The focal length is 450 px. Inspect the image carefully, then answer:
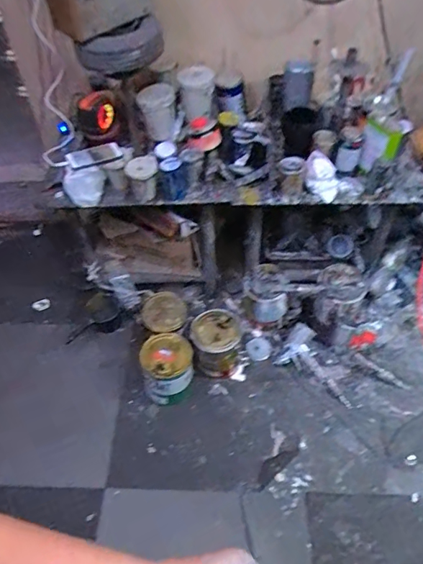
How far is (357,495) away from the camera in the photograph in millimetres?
1319

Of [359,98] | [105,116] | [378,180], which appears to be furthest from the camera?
[359,98]

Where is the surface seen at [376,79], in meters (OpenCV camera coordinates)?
(0.596, -0.731, 1.606)

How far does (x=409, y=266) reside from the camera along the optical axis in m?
1.678

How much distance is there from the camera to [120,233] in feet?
5.598

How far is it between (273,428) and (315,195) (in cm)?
76.1

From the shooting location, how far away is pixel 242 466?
140.2cm

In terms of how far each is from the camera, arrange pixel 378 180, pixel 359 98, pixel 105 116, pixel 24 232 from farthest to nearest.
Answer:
pixel 24 232 > pixel 359 98 > pixel 105 116 > pixel 378 180

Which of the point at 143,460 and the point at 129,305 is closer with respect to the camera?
the point at 143,460

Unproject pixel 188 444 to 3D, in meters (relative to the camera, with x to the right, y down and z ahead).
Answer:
(-0.074, 0.530, 1.454)

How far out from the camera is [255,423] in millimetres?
1473

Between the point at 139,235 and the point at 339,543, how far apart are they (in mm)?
1179

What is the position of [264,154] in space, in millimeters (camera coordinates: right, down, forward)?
(165, -399, 1392)

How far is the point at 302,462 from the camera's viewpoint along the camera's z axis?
1.387 m

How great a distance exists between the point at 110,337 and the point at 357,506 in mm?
1029

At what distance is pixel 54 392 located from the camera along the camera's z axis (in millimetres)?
1734

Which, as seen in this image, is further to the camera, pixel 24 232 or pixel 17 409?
pixel 24 232

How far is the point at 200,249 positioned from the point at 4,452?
1055 millimetres

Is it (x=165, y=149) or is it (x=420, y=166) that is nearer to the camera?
(x=165, y=149)

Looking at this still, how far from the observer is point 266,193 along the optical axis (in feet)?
4.441

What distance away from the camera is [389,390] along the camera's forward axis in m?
1.515

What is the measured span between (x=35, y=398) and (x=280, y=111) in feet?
4.644

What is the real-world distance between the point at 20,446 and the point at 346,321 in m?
1.295
